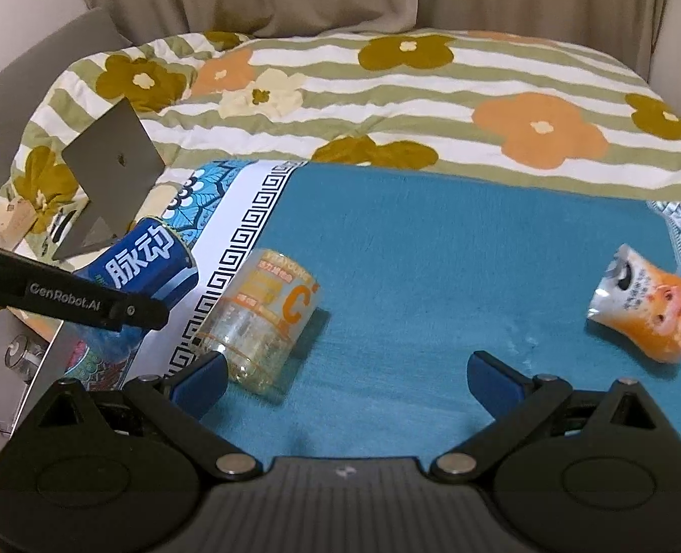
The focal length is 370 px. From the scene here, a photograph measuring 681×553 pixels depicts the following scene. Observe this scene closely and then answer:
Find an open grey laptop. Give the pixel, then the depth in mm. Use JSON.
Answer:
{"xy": [107, 173], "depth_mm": 611}

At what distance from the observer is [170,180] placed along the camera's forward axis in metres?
0.760

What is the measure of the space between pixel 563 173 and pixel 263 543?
27.81 inches

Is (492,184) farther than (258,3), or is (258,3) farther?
(258,3)

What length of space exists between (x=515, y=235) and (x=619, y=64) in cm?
114.5

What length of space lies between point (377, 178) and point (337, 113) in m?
0.516

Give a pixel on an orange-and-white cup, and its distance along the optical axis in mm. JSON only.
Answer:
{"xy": [651, 304], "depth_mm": 178}

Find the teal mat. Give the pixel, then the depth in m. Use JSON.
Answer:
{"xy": [439, 259], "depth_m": 0.289}

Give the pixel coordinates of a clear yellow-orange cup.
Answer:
[263, 319]

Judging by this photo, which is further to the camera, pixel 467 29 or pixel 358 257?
pixel 467 29

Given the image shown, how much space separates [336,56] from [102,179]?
0.715 m

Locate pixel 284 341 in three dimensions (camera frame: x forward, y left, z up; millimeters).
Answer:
(231, 35, -40)

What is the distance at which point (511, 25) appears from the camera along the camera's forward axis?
3.353 ft

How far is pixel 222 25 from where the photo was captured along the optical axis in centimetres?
124.5

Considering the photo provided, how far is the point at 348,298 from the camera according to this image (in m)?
0.282

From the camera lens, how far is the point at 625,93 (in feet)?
2.292

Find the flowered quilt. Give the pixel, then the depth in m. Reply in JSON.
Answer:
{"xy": [439, 98], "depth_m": 0.748}

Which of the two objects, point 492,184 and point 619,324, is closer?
point 619,324

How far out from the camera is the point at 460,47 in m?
0.854

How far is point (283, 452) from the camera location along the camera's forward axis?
8.69 inches

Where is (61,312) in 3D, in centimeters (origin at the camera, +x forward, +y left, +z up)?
(13.2, 12.4, -1.7)

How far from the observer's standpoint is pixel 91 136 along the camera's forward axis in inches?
22.16
